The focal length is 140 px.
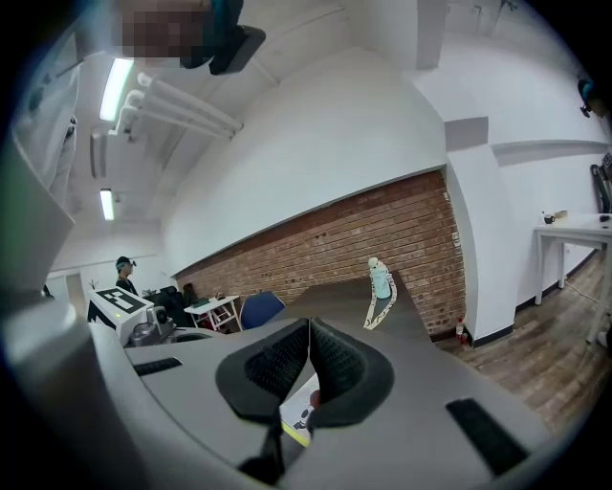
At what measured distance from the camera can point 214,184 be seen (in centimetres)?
186.4

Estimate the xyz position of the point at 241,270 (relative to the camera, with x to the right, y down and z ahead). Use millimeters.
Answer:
(-955, 344, 2001)

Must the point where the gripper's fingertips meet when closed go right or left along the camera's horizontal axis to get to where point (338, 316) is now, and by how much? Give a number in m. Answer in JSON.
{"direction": "right", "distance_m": 0.181}

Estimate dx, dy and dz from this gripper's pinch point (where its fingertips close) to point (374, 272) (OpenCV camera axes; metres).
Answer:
(0.392, 0.089, 0.651)

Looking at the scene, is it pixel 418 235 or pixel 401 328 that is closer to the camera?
pixel 401 328

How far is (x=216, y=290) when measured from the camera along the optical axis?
2.417 metres

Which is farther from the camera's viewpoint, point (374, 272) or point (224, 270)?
point (224, 270)

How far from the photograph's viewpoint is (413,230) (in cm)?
104.9

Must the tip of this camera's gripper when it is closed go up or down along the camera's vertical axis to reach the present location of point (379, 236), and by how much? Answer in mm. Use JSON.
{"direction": "up", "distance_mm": 143}

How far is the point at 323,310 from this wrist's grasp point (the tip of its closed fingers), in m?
0.831

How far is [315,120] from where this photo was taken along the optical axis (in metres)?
1.132

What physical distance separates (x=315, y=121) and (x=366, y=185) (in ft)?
2.750

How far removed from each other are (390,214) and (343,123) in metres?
0.918

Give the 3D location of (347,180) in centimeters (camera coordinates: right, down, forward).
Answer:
(34.4, -55.4, 110.2)

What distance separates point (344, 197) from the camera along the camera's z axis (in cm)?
116.8

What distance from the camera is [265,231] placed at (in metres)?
1.708

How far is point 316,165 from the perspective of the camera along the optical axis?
1196 mm

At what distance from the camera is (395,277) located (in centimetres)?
102.5

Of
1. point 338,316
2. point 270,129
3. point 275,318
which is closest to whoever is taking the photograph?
point 338,316

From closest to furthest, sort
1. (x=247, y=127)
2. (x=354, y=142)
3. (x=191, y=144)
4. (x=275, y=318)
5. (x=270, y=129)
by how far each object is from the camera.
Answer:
(x=275, y=318) < (x=354, y=142) < (x=270, y=129) < (x=247, y=127) < (x=191, y=144)

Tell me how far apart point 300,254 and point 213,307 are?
1.512 meters

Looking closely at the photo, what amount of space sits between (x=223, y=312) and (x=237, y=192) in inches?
68.75

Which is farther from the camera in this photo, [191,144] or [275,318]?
[191,144]

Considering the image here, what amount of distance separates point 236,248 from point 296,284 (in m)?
1.072

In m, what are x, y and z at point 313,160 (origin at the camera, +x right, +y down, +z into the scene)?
(0.065, -0.799, 1.201)

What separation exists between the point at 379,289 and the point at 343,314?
0.248 metres

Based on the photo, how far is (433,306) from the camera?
1014 mm
